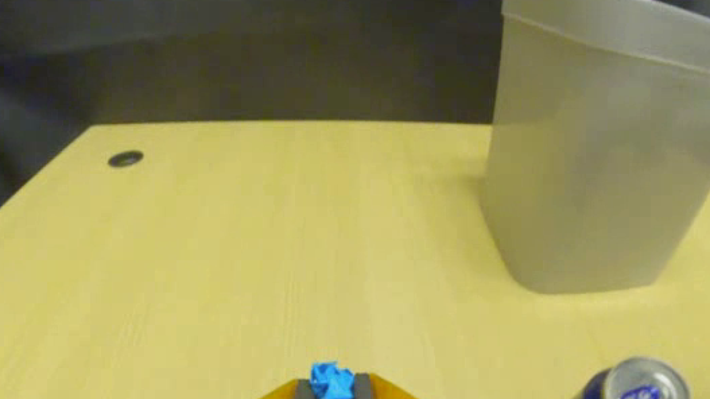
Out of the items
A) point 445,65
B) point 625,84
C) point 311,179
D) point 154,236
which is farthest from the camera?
point 445,65

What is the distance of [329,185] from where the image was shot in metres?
0.57

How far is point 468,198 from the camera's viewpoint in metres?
0.56

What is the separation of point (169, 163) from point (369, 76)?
383 mm

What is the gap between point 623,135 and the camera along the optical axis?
0.29 meters

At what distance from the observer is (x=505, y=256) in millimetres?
426

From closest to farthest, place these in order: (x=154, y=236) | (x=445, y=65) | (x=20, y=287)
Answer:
(x=20, y=287), (x=154, y=236), (x=445, y=65)

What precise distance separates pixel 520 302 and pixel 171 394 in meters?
0.32

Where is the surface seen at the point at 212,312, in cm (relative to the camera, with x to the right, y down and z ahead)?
(-12.5, 11.4, 35.5)

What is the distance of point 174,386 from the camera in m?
0.28

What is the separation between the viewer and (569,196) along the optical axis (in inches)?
13.05

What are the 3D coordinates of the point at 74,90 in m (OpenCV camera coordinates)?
(-0.536, -0.239, 0.680)

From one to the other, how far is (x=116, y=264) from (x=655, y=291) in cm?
58.5

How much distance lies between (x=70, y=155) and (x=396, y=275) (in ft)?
1.98

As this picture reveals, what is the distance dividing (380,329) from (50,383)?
286 millimetres

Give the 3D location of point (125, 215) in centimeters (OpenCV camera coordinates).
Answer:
(-28.5, 2.3, 48.4)

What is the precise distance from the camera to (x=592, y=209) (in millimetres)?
329

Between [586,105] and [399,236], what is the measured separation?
10.16 inches

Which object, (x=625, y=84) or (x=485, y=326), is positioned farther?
(x=485, y=326)

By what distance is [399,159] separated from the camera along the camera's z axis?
0.65 m

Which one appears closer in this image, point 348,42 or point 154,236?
point 154,236

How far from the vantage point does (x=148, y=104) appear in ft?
2.37

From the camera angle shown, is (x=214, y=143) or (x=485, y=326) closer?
(x=485, y=326)
